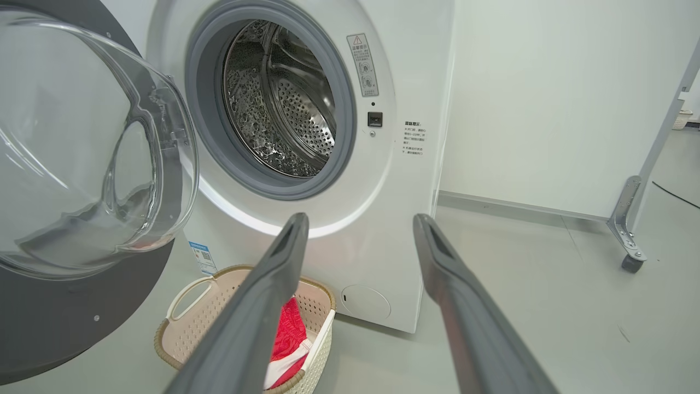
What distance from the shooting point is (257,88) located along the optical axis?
2.445 ft

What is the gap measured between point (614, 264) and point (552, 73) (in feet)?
1.860

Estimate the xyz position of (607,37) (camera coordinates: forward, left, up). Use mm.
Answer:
(612, -629, 387)

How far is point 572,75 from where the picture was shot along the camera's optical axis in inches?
26.72

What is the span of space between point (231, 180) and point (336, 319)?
37.7 cm

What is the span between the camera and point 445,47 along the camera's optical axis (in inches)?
11.42

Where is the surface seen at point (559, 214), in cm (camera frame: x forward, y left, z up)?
(87.6, -70.3, -6.0)

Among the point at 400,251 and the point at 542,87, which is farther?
the point at 542,87

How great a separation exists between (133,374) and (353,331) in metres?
0.439

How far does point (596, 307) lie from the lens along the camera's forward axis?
0.614 metres

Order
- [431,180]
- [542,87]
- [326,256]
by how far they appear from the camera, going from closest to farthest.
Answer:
[431,180] < [326,256] < [542,87]

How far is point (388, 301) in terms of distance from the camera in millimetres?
517

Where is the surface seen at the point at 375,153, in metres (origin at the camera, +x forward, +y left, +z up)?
(0.398, -0.041, 0.064)

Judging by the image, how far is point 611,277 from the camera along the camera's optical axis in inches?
27.30

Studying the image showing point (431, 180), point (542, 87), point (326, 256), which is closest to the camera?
point (431, 180)

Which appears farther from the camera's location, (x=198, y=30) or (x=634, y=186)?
(x=634, y=186)

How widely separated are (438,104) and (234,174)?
0.390 metres

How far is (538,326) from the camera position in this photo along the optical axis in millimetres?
576

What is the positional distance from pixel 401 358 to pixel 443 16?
0.564 meters

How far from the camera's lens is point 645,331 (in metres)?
0.548

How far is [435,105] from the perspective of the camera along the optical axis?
323mm

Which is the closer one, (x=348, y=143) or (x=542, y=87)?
(x=348, y=143)

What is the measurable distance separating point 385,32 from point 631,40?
72.3cm
